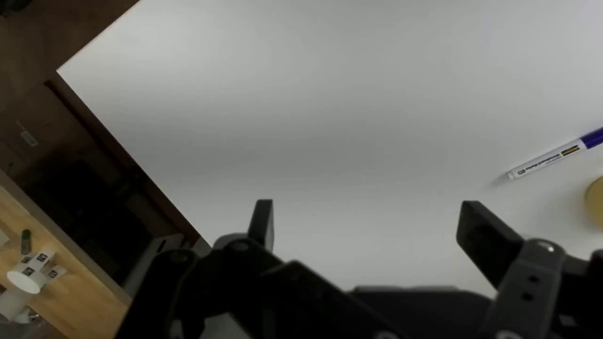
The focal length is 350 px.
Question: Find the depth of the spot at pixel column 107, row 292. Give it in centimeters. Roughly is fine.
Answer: 115

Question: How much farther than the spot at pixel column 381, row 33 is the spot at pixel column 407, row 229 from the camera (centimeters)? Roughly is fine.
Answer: 18

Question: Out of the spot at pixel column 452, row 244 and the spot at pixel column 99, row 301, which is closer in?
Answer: spot at pixel column 452, row 244

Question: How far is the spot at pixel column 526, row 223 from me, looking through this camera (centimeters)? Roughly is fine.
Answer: 55

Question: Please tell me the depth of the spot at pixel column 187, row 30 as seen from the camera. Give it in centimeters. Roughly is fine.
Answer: 50

